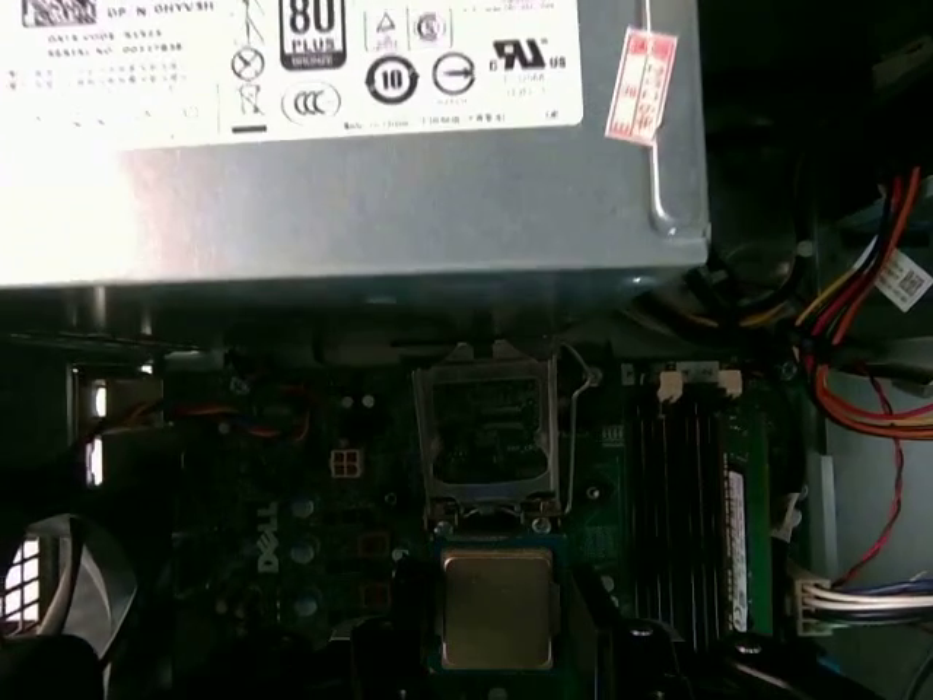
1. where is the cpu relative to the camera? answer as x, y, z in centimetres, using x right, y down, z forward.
(0.8, 6.5, 15.0)
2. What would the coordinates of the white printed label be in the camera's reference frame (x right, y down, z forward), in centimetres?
(-2.3, -3.9, 7.6)
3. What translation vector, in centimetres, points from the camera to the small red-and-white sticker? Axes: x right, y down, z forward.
(2.3, -3.5, 7.5)
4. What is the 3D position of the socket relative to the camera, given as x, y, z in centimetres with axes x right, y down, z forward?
(0.6, 3.1, 21.5)
